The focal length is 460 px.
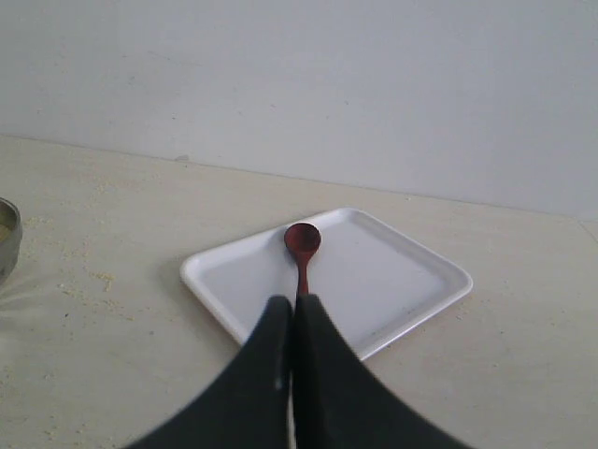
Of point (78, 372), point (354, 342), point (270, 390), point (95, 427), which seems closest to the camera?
point (270, 390)

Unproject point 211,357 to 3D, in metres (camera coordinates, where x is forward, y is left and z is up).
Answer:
(0.371, 0.068, -0.123)

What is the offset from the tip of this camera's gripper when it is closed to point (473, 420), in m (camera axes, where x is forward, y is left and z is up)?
(0.228, -0.133, -0.130)

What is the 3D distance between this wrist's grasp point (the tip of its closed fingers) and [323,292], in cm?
34.6

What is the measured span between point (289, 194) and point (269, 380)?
57.7 cm

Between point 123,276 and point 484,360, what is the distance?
34.0cm

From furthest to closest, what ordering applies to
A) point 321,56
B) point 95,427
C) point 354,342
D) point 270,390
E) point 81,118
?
1. point 81,118
2. point 321,56
3. point 354,342
4. point 95,427
5. point 270,390

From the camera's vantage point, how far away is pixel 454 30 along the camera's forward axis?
22.65 inches

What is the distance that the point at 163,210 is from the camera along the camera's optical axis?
1.877ft

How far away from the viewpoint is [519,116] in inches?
24.35

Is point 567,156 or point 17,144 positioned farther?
point 17,144

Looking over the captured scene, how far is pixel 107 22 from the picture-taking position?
62.2 cm

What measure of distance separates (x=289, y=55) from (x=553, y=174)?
40.4cm

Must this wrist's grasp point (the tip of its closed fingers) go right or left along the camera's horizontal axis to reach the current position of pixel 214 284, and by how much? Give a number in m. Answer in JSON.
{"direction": "left", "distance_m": 0.080}

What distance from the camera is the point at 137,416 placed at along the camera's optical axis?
0.319m

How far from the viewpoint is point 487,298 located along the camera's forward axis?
1.593 ft

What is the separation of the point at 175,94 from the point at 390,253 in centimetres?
37.5

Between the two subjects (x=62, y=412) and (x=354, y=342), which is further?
(x=354, y=342)

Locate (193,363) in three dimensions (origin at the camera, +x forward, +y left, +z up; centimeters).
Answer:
(36.4, 8.1, -12.5)

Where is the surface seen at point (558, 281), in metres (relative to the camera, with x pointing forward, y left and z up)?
(0.534, -0.300, -0.088)

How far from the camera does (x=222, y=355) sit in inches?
14.74

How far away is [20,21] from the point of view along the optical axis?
63.4cm

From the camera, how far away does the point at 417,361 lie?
39.5 centimetres

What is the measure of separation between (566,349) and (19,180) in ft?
2.129

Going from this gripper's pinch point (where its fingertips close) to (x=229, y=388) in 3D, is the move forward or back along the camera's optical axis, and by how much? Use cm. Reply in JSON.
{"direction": "back", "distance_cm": 4.6}

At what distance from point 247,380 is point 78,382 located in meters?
0.316

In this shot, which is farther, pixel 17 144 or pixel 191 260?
pixel 17 144
